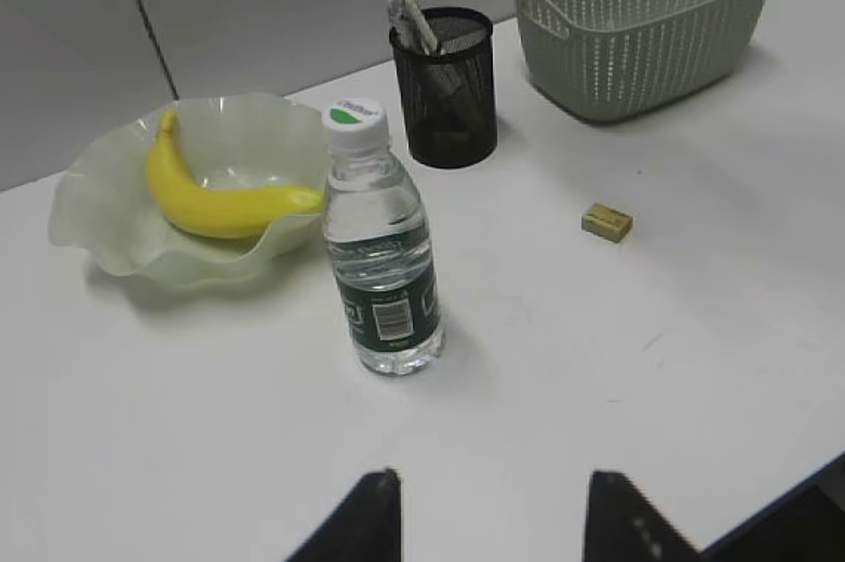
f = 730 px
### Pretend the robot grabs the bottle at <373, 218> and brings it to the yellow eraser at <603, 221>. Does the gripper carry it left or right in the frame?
right

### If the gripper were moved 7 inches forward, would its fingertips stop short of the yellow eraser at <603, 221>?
yes

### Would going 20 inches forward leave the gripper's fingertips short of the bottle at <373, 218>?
no

